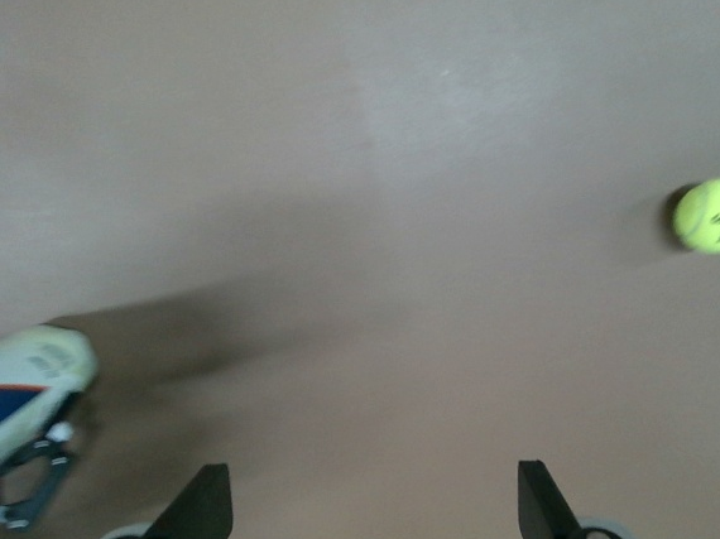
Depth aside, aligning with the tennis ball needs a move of 11.5 inches to the right and 3.8 inches up.
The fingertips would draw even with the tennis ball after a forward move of 11.0 inches.
